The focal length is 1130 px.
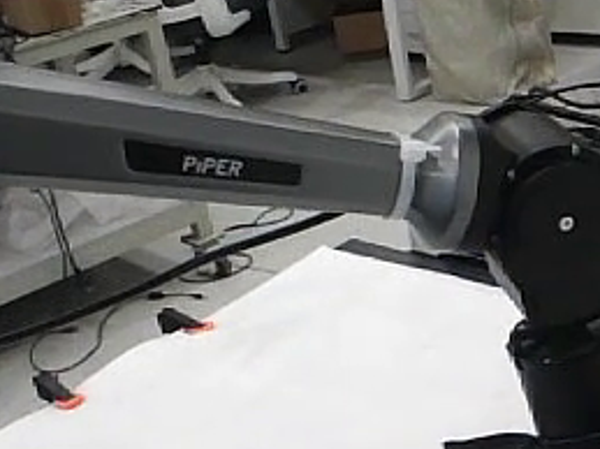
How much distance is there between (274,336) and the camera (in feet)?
3.05

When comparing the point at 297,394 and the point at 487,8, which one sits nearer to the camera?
the point at 297,394

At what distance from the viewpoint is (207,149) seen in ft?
1.45

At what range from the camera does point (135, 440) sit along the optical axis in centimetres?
82.0

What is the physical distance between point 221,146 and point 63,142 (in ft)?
0.19

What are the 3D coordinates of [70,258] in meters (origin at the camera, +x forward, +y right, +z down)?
(2.825, -0.546, 0.083)

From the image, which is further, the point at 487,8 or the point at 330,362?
the point at 487,8

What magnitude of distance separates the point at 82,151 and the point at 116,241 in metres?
2.49

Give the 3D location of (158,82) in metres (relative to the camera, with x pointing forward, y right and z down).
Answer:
(2.844, -0.339, -0.345)

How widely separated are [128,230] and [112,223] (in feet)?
0.14

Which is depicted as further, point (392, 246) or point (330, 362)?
point (392, 246)

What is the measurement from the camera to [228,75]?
4.53 metres

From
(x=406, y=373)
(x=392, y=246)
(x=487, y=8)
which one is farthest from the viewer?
(x=487, y=8)

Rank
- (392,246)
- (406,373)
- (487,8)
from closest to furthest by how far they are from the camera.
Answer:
1. (406,373)
2. (392,246)
3. (487,8)

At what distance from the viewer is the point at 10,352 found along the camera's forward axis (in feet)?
9.19

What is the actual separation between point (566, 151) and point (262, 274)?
2.46 metres

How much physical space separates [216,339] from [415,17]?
314.8 cm

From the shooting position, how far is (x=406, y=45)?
4.03 m

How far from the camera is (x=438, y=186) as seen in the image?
45.1cm

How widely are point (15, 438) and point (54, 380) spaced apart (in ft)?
0.26

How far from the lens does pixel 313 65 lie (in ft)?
15.12

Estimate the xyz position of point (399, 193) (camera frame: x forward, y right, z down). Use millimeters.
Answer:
(466, 41, -13)

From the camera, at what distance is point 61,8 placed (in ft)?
8.79
